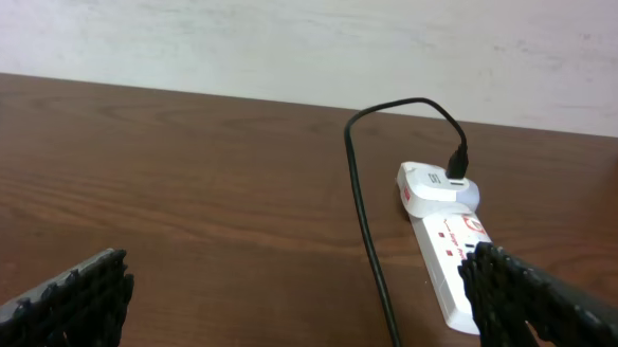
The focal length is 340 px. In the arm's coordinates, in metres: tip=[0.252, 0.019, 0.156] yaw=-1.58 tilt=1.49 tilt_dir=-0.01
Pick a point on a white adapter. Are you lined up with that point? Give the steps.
White adapter: pixel (440, 199)
Where the gripper would land if lowered straight down: below the picture
Offset right in the picture ≈ 0.151 m
Offset up in the picture ≈ 0.199 m
Picture right, in the arm's axes = (cos(yaw), sin(yaw)) = (cos(-1.58), sin(-1.58)) = (-0.009, -1.000)
Picture up, in the arm's axes = (-sin(yaw), cos(yaw)) = (1.000, -0.009)
Move = offset right · picture right + offset up · picture up = 0.151 · (-0.009, -1.000) + 0.199 · (1.000, -0.009) = (0.198, -0.153) m
New position = tip + move = (0.252, 0.019) + (0.198, -0.153) = (0.450, -0.134) m
Distance to move = √(0.198² + (-0.153)²) = 0.250 m
Lined up (within 0.02 m)? 0.250 ≥ 0.02, so no
